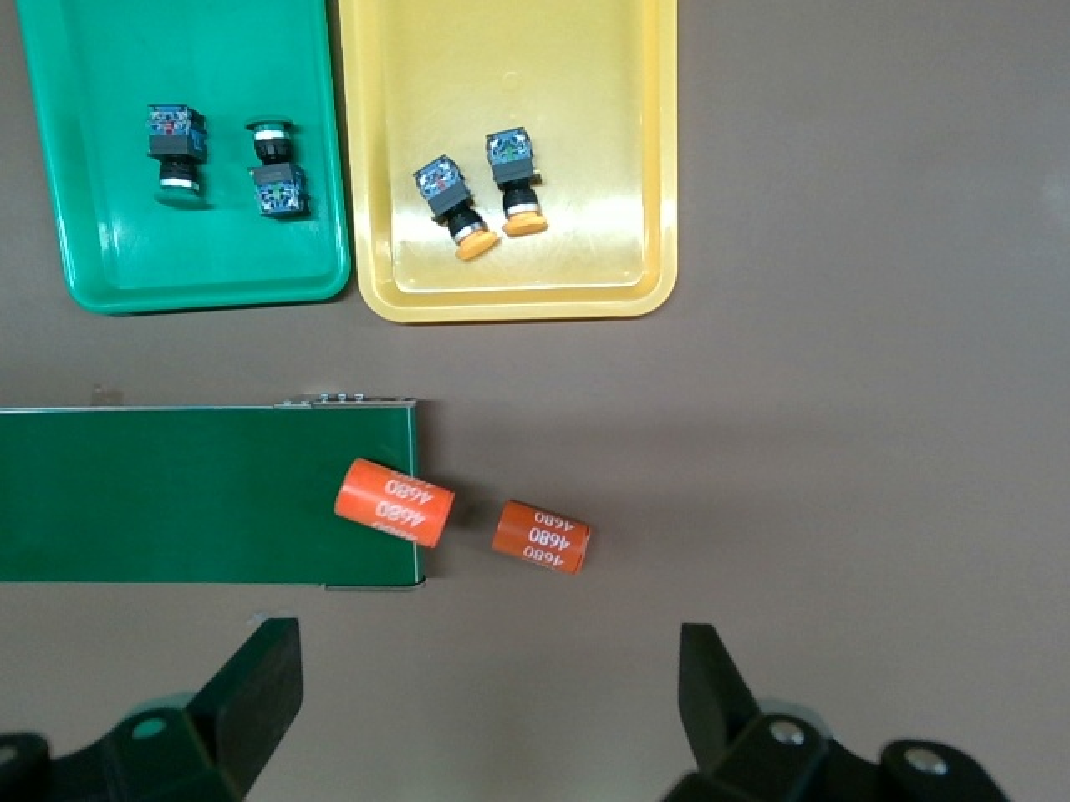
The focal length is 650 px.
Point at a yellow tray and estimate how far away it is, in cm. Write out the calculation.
Position in the image: (440, 74)
Edges: (350, 161), (676, 161)
Apparent size = 676 - 350 = 326 px
True size ≈ 26.9 cm
Depth = focal length · true size / apparent size = 650 · 26.9 / 326 = 53.6 cm
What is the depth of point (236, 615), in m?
0.620
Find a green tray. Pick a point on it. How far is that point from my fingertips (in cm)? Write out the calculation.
Where the fingertips would meet: at (496, 639), depth ≈ 16.4 cm
Green tray: at (239, 59), depth ≈ 54.2 cm
Ahead = object depth - fingertip depth = 54.2 - 16.4 = 37.8 cm
Right of the fingertips ≈ -24.2 cm
Down from the fingertips ≈ -35.1 cm
Distance = √(ahead² + right² + down²) = √(37.8² + (-24.2)² + (-35.1)²) = 57.0 cm
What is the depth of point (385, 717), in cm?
62.9
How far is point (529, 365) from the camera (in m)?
0.569
